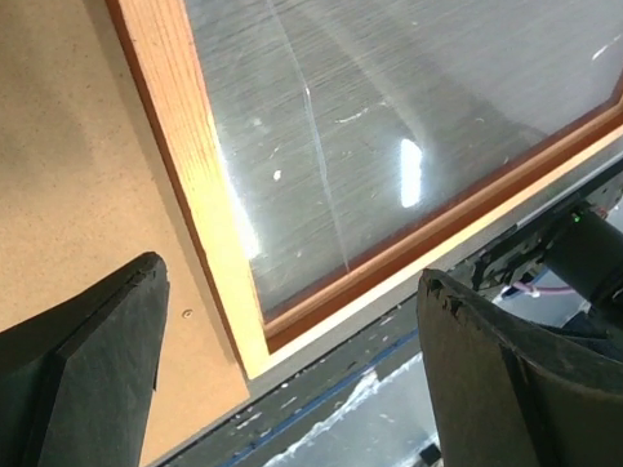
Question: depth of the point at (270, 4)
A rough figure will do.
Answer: 17 centimetres

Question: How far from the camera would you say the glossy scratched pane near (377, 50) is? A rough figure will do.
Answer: 22 centimetres

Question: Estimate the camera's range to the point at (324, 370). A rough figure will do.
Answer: 41 centimetres

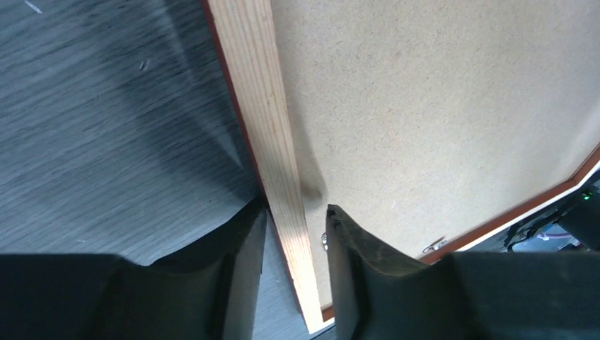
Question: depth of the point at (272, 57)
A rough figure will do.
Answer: 9 centimetres

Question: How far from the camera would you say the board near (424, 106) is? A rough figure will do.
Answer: 14 centimetres

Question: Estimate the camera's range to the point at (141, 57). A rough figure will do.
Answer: 9 centimetres

